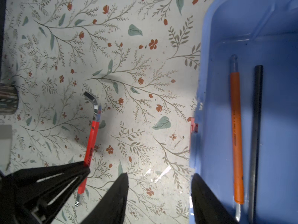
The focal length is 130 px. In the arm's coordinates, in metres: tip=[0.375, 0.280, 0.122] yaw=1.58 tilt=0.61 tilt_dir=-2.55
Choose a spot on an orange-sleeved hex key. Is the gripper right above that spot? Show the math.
Orange-sleeved hex key: at (237, 136)
Spot straight below the gripper: (184, 145)
Offset right in the picture ≈ 0.071 m
Offset up in the picture ≈ 0.019 m
Picture right, in the arm's axes = (cos(yaw), sin(yaw)) = (cos(1.58), sin(1.58)) = (-0.009, 1.000)
Picture up, in the arm's axes = (-sin(yaw), cos(yaw)) = (-1.000, -0.009)
Move = offset right * picture right + offset up * picture up = 0.071 * (-0.009, 1.000) + 0.019 * (-1.000, -0.009) = (-0.020, 0.071) m
New position = tip + move = (0.375, 0.280) + (-0.020, 0.071) = (0.355, 0.351) m
Distance to move = sqrt((-0.020)^2 + 0.071^2) = 0.074 m
Lined up (within 0.02 m)? 0.074 >= 0.02, so no
